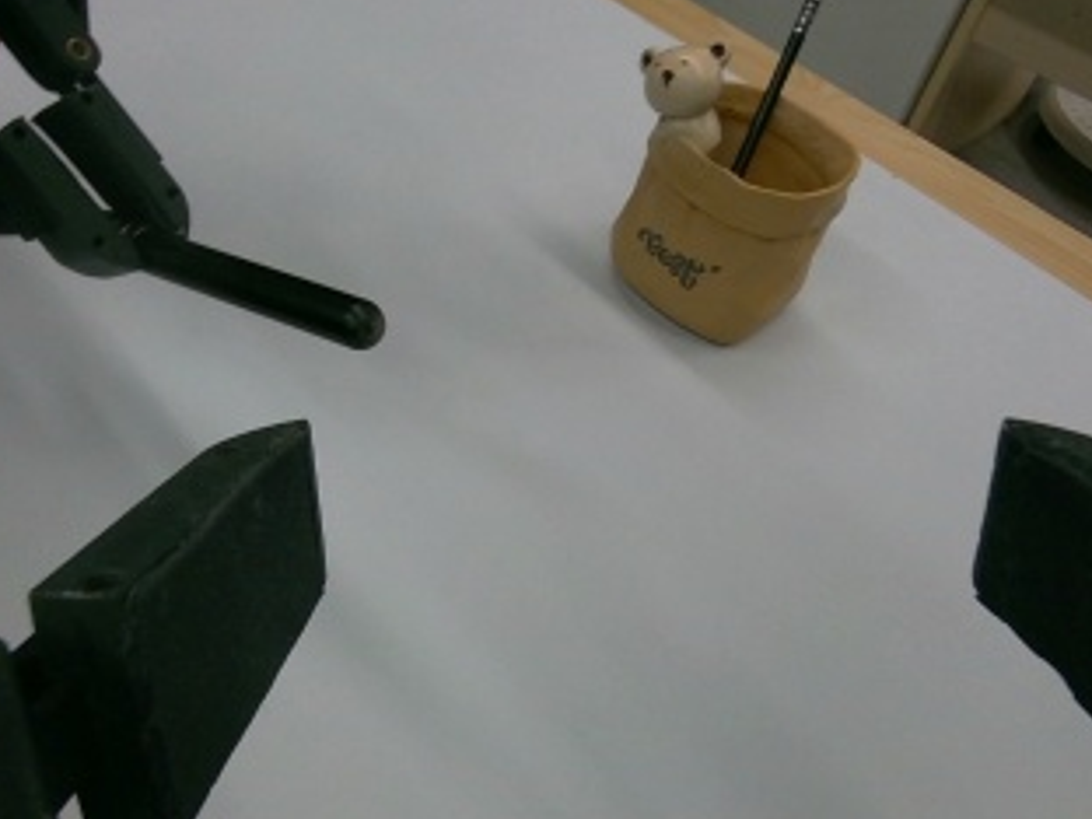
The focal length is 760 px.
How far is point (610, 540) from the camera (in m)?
0.254
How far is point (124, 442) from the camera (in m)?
0.249
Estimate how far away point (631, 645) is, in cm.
23.2
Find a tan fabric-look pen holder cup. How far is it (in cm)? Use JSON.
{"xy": [733, 225], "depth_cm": 27.4}
